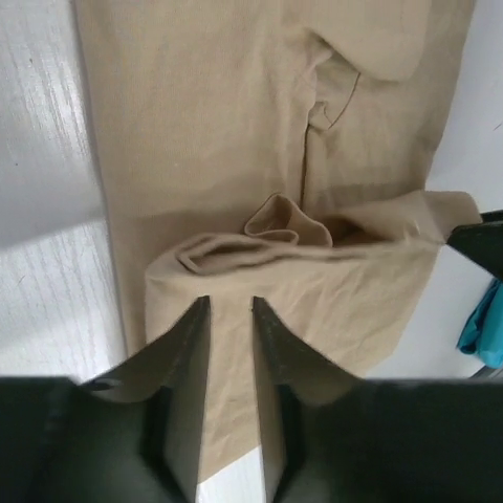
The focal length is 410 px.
The tan cloth at (230, 104): how far in front of the fingers, along the direction the hand points?

8.3cm

side-to-side offset of the tan cloth at (230, 104) from fingertips

right by 0.3cm

